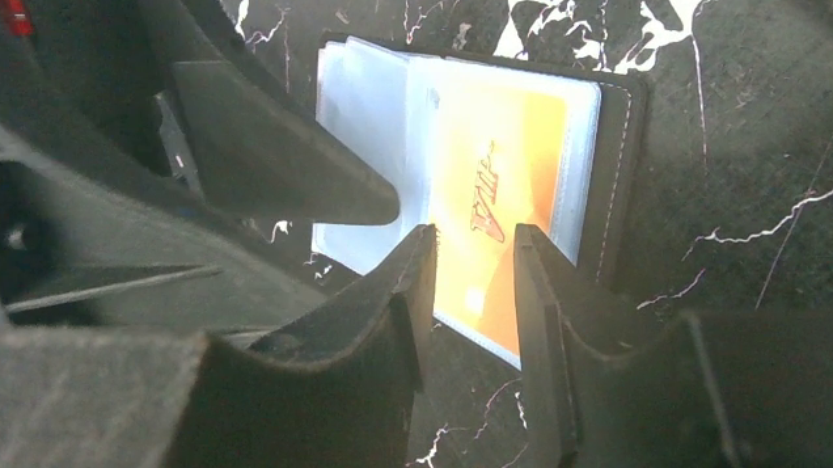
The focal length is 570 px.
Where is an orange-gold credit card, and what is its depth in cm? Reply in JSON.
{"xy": [502, 123], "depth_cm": 18.3}
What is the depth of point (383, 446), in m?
0.071
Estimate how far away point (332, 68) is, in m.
0.243
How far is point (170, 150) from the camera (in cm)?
20.6
